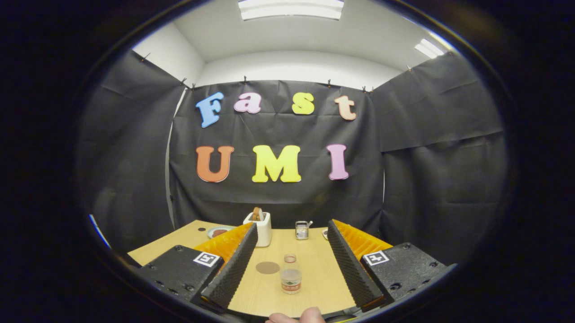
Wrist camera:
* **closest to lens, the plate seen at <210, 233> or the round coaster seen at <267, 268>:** the round coaster
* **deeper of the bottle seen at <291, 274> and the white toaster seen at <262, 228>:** the white toaster
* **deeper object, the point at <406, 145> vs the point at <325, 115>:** the point at <325, 115>
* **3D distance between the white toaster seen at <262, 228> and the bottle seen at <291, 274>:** 37cm
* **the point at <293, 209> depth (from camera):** 99cm
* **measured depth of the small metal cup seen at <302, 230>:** 76cm
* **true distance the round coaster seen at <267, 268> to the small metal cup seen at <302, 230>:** 34cm
